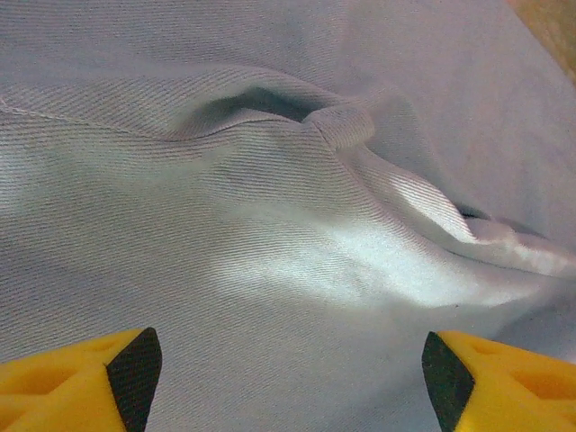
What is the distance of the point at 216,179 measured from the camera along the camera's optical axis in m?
0.148

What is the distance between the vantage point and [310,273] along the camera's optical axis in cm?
18.5

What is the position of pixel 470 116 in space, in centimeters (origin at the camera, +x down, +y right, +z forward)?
(-7.9, 14.6, 28.1)

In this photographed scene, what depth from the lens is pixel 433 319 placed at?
0.777 ft

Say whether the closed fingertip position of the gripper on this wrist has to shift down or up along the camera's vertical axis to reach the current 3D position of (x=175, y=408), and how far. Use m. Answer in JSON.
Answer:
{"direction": "down", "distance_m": 0.052}

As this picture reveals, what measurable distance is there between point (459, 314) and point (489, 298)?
2.8 cm

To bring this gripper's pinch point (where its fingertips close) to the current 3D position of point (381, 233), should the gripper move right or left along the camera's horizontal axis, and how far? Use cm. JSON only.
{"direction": "right", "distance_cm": 4.1}

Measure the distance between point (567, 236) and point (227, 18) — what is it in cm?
37.6

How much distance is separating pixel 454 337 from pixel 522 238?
0.210 metres

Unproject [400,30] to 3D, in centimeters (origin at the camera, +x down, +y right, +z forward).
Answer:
(-13.0, 7.9, 24.6)

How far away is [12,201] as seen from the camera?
126 mm

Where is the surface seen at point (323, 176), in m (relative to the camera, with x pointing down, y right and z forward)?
(-0.015, 0.014, 0.139)

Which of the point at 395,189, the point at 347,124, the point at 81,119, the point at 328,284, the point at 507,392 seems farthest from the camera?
the point at 328,284

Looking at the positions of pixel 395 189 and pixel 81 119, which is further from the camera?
pixel 395 189

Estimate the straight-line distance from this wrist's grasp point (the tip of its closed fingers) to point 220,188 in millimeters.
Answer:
75

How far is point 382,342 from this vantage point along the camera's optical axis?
21.1 cm

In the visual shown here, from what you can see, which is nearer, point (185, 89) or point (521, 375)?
point (521, 375)

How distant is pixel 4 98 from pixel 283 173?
0.307ft

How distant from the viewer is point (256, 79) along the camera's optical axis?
0.139 meters

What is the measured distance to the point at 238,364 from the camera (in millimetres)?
165

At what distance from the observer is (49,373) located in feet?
0.230

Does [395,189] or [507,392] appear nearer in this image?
[507,392]

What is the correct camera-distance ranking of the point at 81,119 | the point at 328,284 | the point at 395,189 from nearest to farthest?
the point at 81,119 → the point at 395,189 → the point at 328,284

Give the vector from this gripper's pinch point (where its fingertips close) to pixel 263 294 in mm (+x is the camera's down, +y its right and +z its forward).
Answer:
(9, -13, 80)

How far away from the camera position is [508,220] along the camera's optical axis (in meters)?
0.295

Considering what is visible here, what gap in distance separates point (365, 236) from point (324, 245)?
0.025 meters

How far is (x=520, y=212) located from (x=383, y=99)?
7.50 inches
